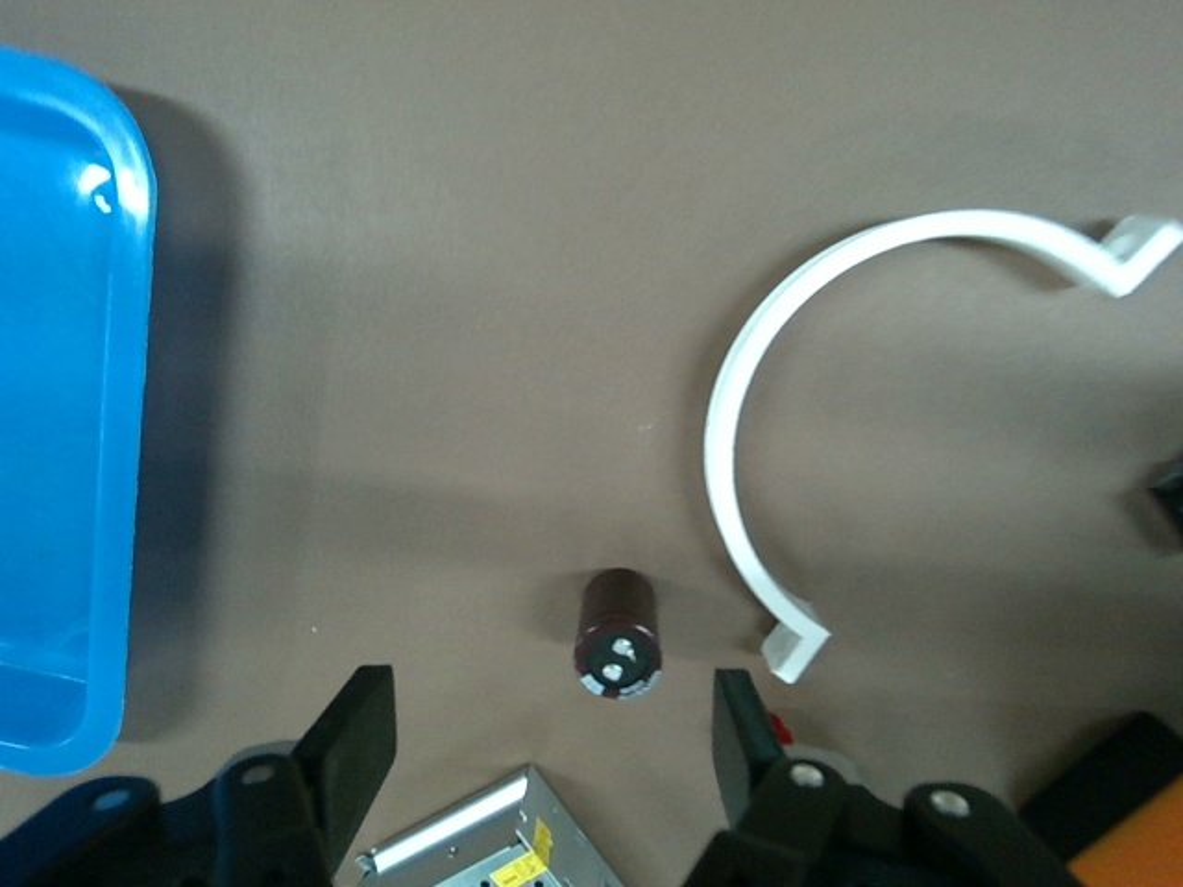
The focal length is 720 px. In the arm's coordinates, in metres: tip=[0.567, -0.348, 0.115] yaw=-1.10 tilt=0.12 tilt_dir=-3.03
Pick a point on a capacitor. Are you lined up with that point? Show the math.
Capacitor: pixel (618, 647)
Spot straight below the gripper: (583, 549)
Gap right in the picture ≈ 0.014 m
Gap up in the picture ≈ -0.019 m
Picture right, in the arm's axes = (cos(yaw), sin(yaw)) = (cos(-1.10), sin(-1.10)) = (0.454, -0.891)
Picture up, in the arm's axes = (-sin(yaw), cos(yaw)) = (0.891, 0.454)
Move = gap right × picture right + gap up × picture up = 0.014 × (0.454, -0.891) + (-0.019) × (0.891, 0.454) = (-0.011, -0.021) m
Goal = tip + move = (0.567, -0.348) + (-0.011, -0.021) = (0.556, -0.369) m
Length of the move = √((-0.011)² + (-0.021)²) = 0.024 m
Lined up (within 0.02 m)? 0.024 ≥ 0.02, so no
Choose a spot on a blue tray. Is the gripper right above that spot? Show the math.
Blue tray: pixel (76, 167)
Spot straight below the gripper: (583, 549)
Gap right in the picture ≈ -0.177 m
Gap up in the picture ≈ 0.146 m
Picture right, in the arm's axes = (cos(yaw), sin(yaw)) = (cos(-1.10), sin(-1.10)) = (0.454, -0.891)
Picture up, in the arm's axes = (-sin(yaw), cos(yaw)) = (0.891, 0.454)
Move = gap right × picture right + gap up × picture up = -0.177 × (0.454, -0.891) + 0.146 × (0.891, 0.454) = (0.050, 0.224) m
Goal = tip + move = (0.567, -0.348) + (0.050, 0.224) = (0.617, -0.124) m
Length of the move = √(0.050² + 0.224²) = 0.230 m
Lined up (within 0.02 m)? 0.230 ≥ 0.02, so no
